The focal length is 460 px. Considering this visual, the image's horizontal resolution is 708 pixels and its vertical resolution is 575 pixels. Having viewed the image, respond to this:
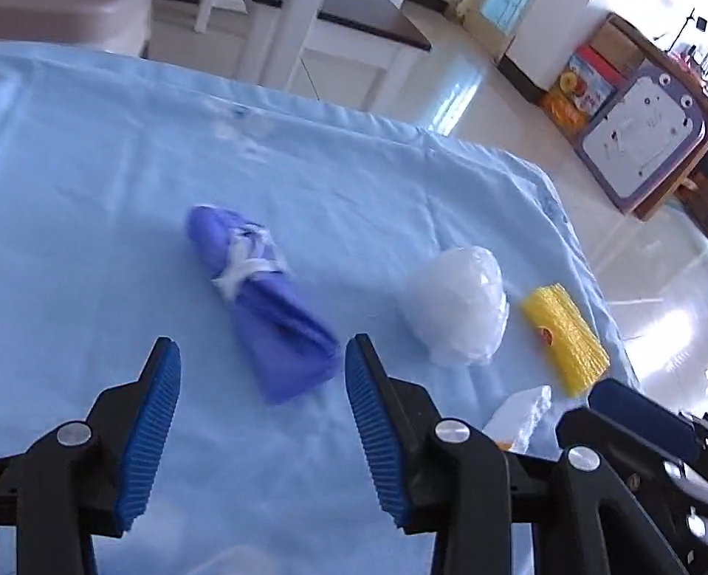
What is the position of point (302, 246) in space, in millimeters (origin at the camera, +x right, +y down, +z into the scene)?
(-29, -23, 254)

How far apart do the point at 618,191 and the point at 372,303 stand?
223.7 centimetres

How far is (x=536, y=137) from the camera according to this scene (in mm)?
2064

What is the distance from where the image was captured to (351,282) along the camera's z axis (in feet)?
0.836

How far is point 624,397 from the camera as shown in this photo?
0.556 feet

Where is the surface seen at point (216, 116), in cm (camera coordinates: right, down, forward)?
(-8.8, -11.2, 27.3)

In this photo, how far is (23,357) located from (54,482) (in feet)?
0.407

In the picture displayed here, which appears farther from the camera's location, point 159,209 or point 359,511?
point 159,209

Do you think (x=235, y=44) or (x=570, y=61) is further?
(x=570, y=61)

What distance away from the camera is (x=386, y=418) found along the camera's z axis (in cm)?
8.9

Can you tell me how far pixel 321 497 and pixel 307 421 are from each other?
0.035 m

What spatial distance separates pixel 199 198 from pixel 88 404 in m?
0.132

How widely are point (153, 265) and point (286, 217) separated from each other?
0.285 feet

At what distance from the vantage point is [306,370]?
195 mm

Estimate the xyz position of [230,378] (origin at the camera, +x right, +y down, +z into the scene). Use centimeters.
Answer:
(-5.2, 4.0, 19.0)

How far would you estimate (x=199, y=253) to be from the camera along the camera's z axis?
0.209 metres

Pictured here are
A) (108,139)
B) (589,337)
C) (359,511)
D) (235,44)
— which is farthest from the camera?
(235,44)

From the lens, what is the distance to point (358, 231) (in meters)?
0.282

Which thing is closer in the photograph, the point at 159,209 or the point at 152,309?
the point at 152,309

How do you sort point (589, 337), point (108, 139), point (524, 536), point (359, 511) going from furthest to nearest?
point (589, 337) > point (108, 139) > point (524, 536) > point (359, 511)

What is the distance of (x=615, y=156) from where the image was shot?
1.989m

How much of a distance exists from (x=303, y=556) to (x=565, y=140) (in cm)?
258.5

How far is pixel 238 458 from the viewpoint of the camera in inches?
6.75
